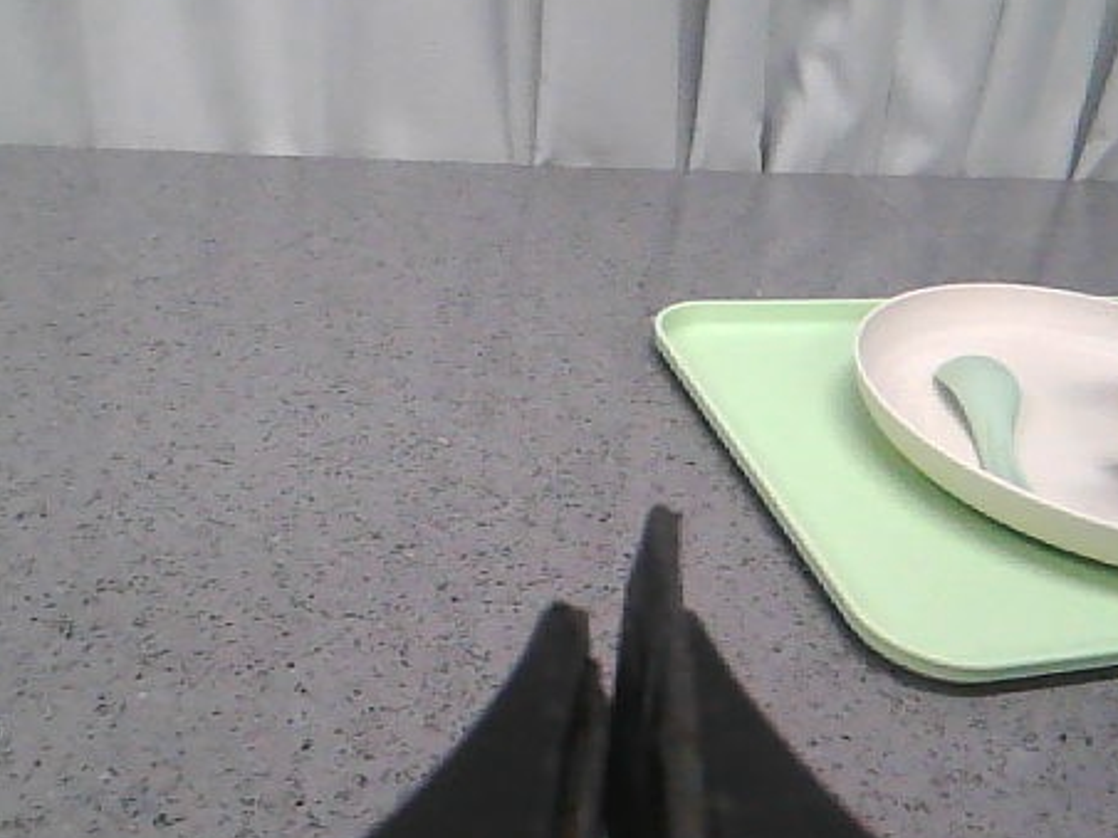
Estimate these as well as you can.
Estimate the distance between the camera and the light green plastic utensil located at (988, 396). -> 52.8 cm
